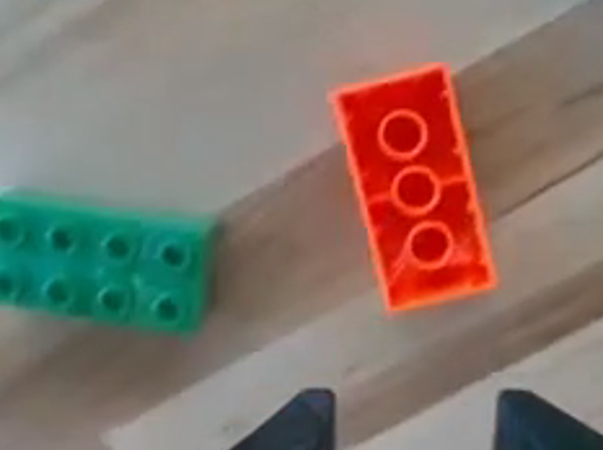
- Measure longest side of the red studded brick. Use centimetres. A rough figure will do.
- About 6 cm
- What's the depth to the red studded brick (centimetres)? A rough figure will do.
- About 24 cm
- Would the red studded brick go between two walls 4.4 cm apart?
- Yes
